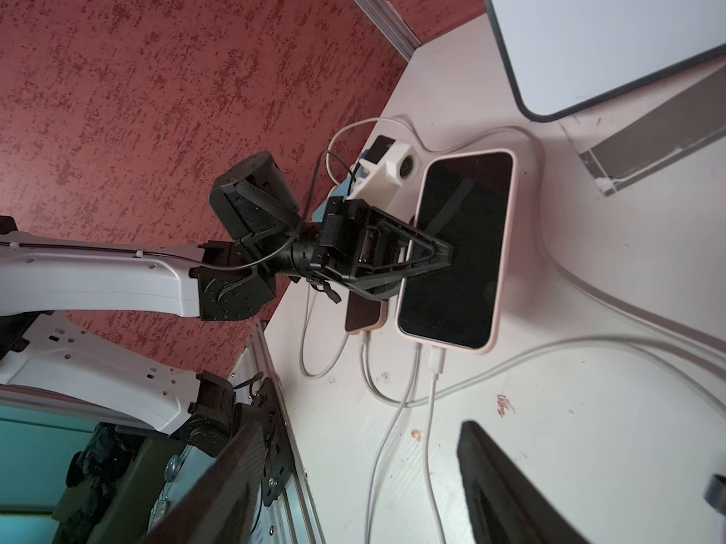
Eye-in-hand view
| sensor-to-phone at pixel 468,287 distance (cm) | 22.3 |
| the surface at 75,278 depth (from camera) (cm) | 26.9 |
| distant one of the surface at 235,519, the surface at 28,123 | surface at 28,123 |
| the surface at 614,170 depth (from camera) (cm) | 24.5 |
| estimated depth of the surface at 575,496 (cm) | 19.9 |
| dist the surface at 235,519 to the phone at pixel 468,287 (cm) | 18.8 |
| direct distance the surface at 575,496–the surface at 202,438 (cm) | 41.7 |
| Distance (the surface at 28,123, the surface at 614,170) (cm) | 81.6 |
